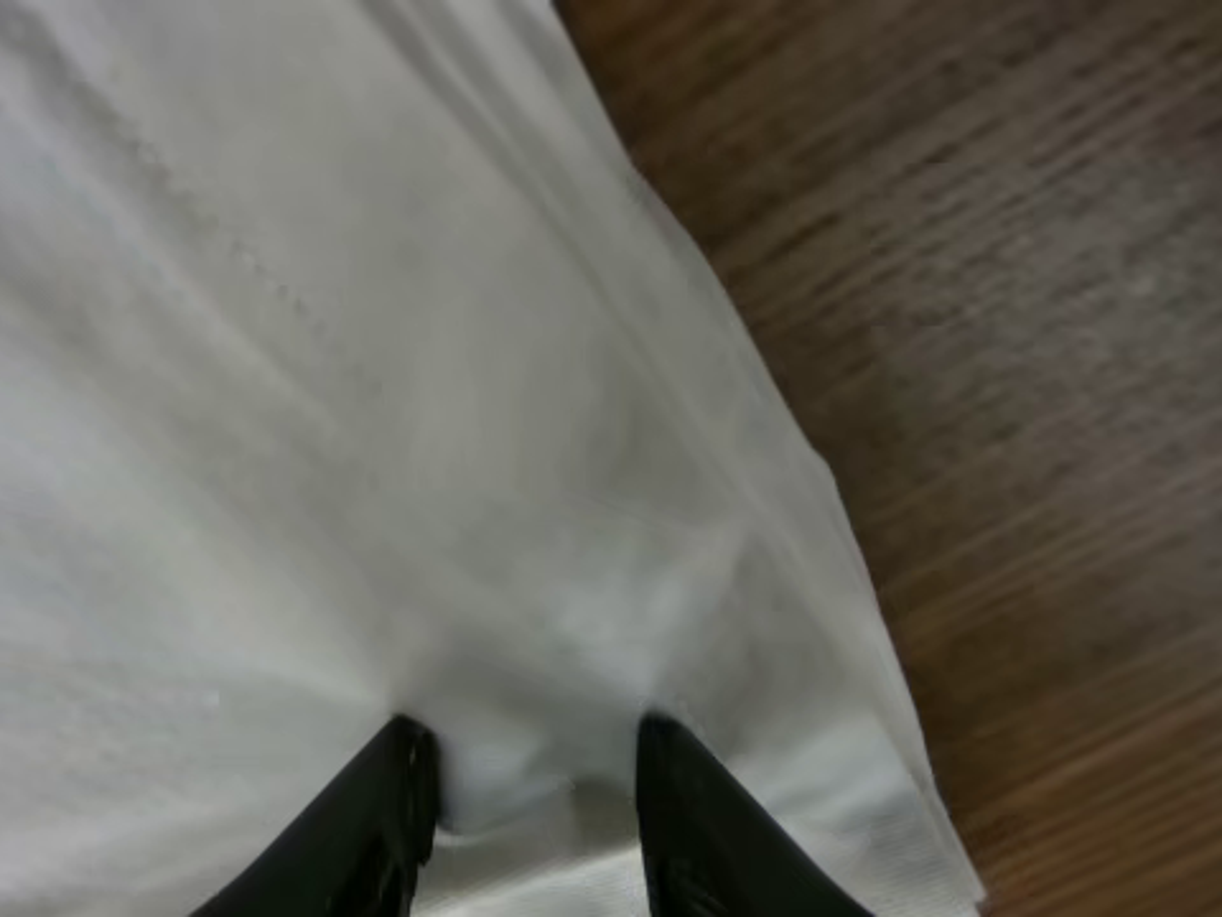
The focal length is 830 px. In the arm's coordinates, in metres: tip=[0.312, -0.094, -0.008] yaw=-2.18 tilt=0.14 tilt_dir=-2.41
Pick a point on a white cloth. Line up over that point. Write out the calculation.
White cloth: pixel (266, 434)
Spot straight below the gripper: (531, 736)
Gap right in the image ≈ -0.026 m
Gap up in the image ≈ 0.039 m
Image right, in the arm's axes = (cos(yaw), sin(yaw)) = (cos(-2.18), sin(-2.18)) = (-0.572, -0.820)
Image up, in the arm's axes = (-sin(yaw), cos(yaw)) = (0.820, -0.572)
Move = gap right × image right + gap up × image up = -0.026 × (-0.572, -0.820) + 0.039 × (0.820, -0.572) = (0.047, -0.001) m
Goal = tip + move = (0.312, -0.094) + (0.047, -0.001) = (0.359, -0.095) m
Distance to move = √(0.047² + (-0.001)²) = 0.047 m
Lined up already (within 0.02 m)? 0.047 ≥ 0.02, so no
